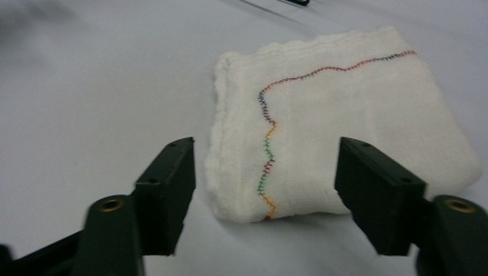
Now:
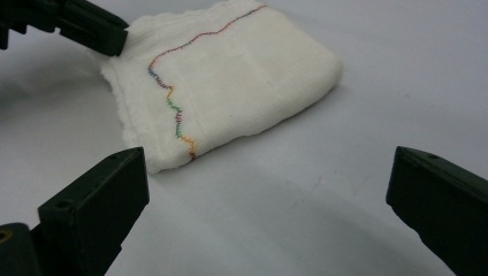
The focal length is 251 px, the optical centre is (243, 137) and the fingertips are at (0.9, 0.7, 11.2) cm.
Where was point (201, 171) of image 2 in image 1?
[268, 234]
